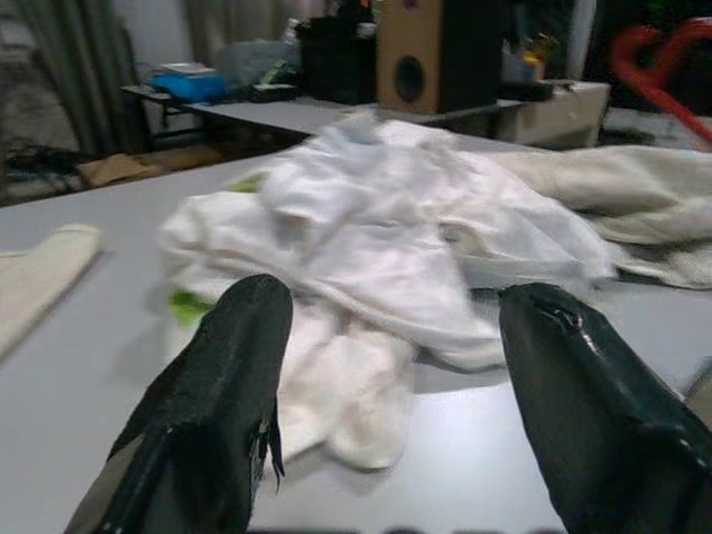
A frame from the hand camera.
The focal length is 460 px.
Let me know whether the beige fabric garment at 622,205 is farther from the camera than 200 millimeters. Yes.
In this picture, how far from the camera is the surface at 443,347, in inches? 11.4 inches.
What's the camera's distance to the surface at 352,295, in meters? 0.304 meters.
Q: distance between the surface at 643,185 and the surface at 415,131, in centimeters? 21.7 centimeters.
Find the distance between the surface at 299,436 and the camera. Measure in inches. 9.1 inches.
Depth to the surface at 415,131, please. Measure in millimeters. 467 millimeters.
